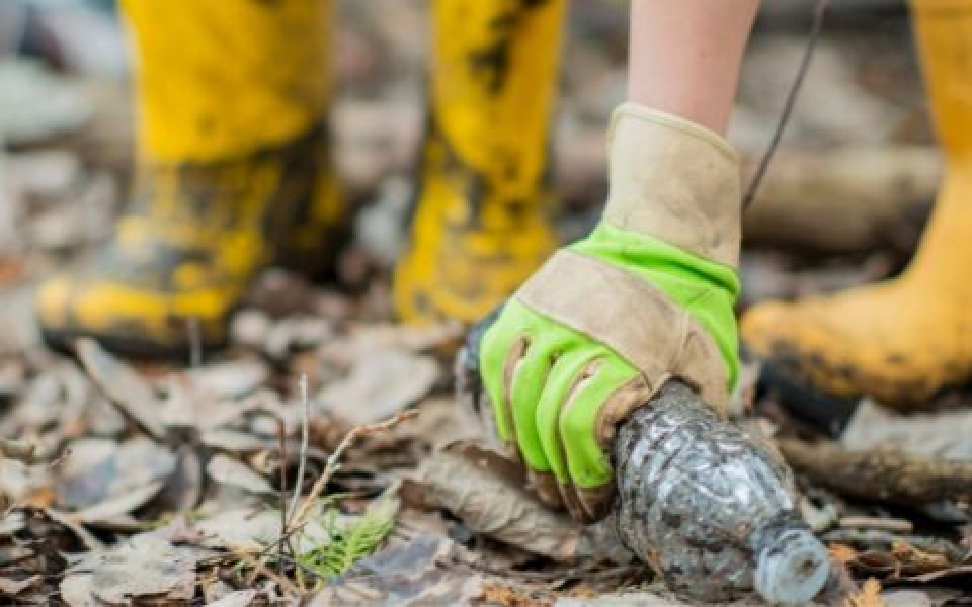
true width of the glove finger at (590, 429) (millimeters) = 24
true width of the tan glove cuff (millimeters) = 61
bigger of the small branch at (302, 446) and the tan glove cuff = tan glove cuff
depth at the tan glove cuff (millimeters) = 908
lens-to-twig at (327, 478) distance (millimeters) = 884
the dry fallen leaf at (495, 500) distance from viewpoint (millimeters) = 940
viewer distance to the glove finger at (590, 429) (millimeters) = 857
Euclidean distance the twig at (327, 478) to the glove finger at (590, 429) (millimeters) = 119
